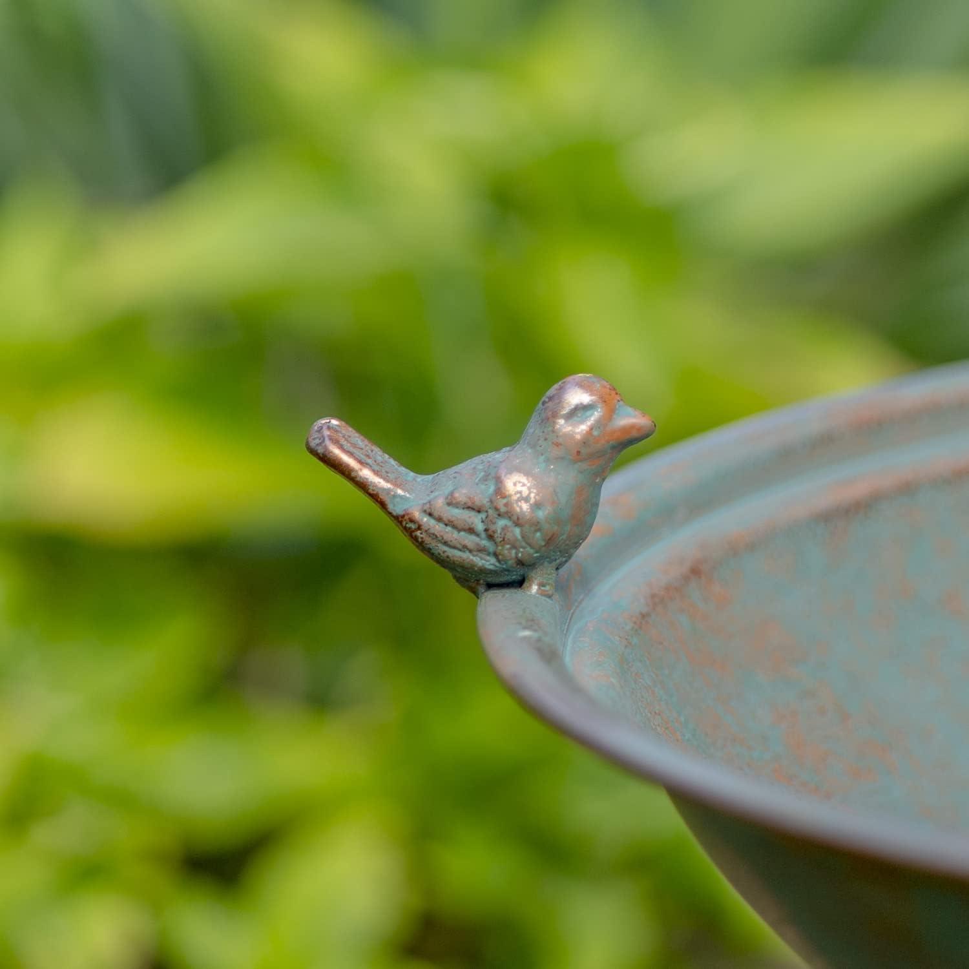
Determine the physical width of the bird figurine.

In reality, the bird figurine is 29mm wide.

